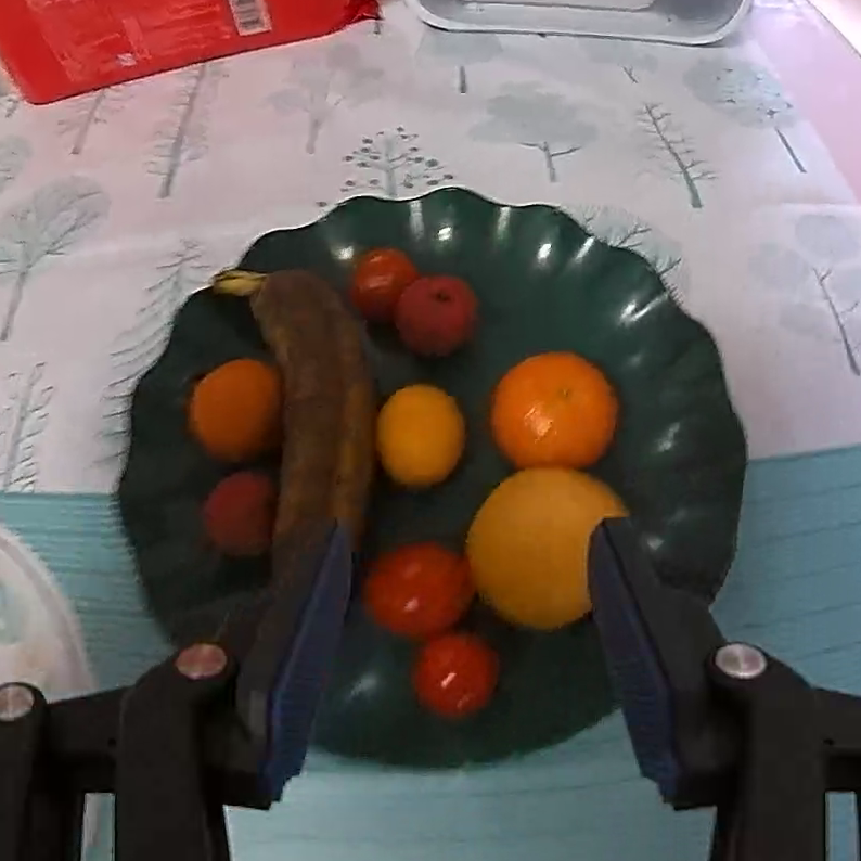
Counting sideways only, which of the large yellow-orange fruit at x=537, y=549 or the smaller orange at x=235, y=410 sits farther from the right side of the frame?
the smaller orange
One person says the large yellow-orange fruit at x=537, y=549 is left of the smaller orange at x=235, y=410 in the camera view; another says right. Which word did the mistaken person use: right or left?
left
